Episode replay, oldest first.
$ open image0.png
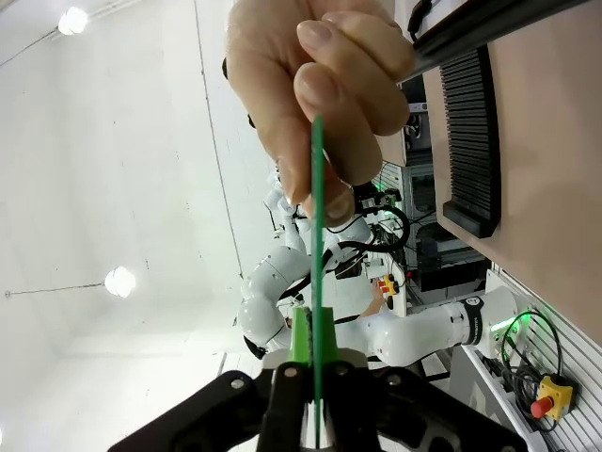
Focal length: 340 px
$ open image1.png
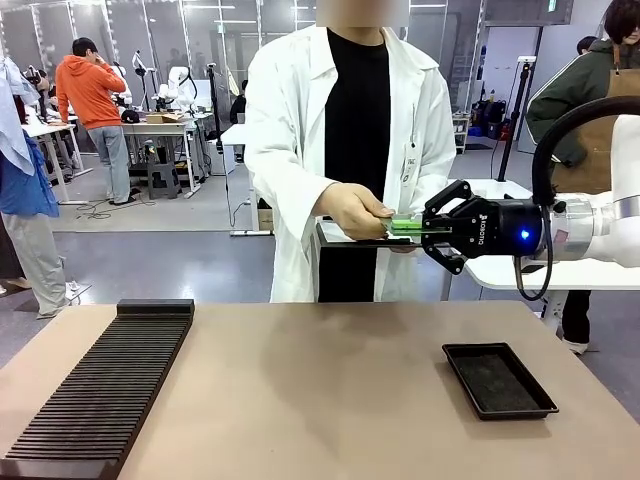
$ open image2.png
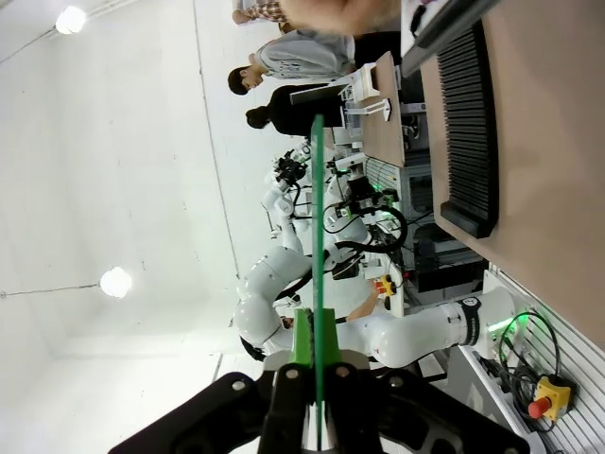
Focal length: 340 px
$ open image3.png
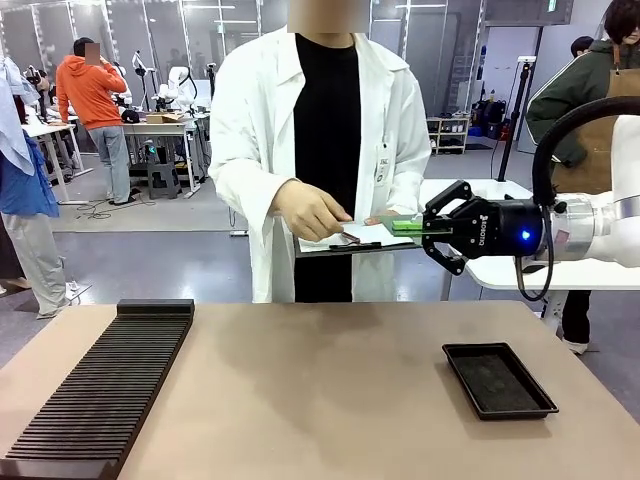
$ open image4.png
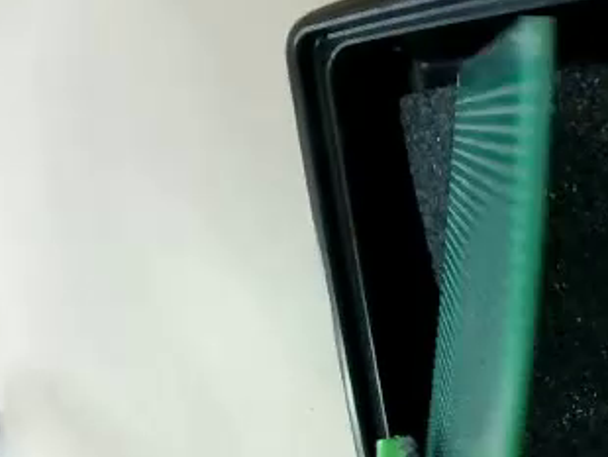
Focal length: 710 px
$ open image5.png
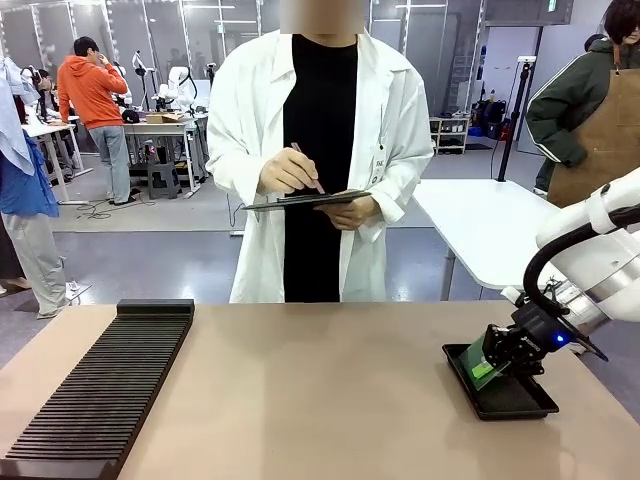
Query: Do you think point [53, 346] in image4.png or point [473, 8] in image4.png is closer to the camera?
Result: point [473, 8] in image4.png
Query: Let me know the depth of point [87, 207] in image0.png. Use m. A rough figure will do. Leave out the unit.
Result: 4.7
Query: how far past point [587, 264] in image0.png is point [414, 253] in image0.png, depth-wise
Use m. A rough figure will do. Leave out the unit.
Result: 1.6
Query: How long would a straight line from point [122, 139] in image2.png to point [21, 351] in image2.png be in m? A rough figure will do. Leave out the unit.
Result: 3.5
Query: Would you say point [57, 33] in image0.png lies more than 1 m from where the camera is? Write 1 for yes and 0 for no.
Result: 1
